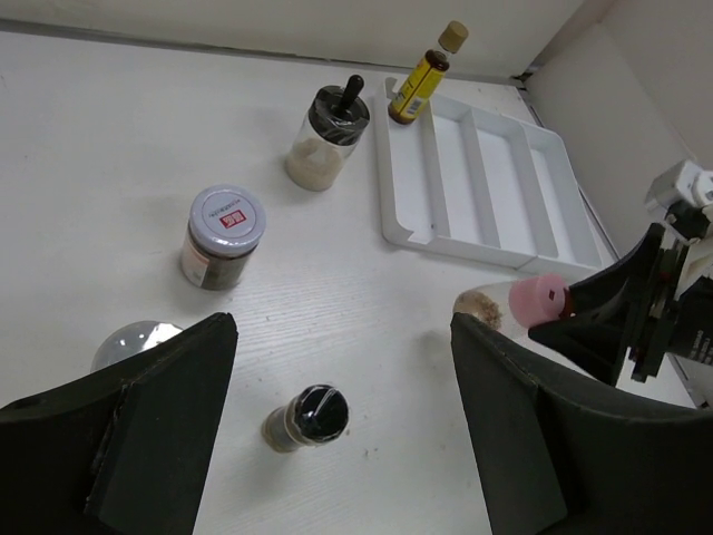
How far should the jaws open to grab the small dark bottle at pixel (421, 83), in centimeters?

about 3.5 cm

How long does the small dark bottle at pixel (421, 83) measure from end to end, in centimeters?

about 15.3 cm

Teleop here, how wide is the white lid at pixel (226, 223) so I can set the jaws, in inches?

about 2.4 in

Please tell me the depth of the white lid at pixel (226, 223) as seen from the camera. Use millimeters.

about 353 mm

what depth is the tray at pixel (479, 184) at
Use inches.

about 25.4 in

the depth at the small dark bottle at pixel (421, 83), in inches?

about 22.9 in

